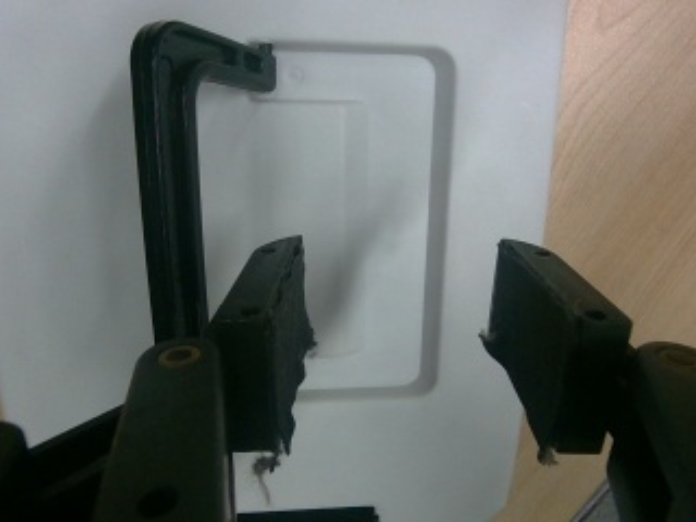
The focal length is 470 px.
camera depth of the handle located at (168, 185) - 10 cm
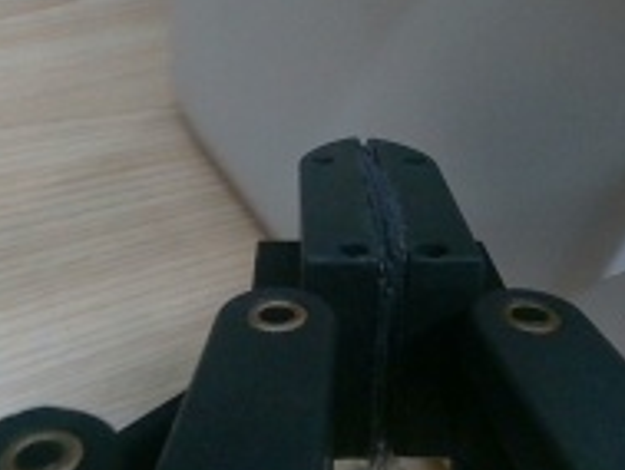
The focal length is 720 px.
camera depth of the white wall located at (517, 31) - 8 cm
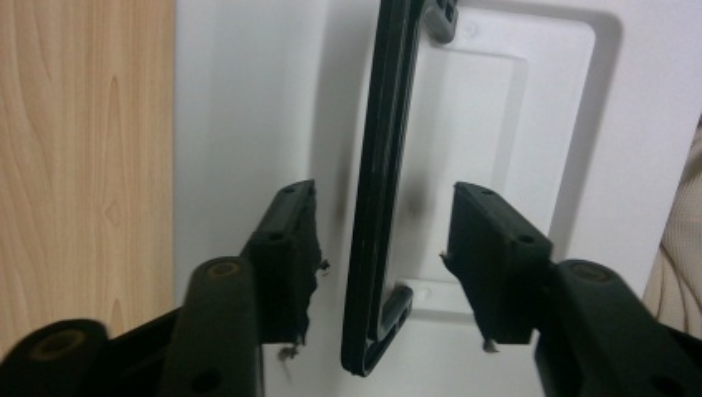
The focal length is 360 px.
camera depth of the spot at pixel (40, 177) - 27 cm
